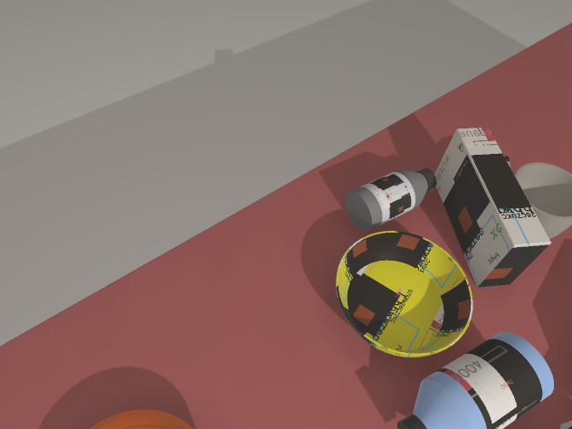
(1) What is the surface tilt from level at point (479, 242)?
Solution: ~90 deg.
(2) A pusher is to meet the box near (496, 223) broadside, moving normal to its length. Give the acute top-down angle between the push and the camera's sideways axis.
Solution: ~12 deg.
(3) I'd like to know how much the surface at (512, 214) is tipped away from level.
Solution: ~0 deg.
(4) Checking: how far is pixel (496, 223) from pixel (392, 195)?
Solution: ~113 millimeters.
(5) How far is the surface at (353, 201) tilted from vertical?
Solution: ~0 deg.
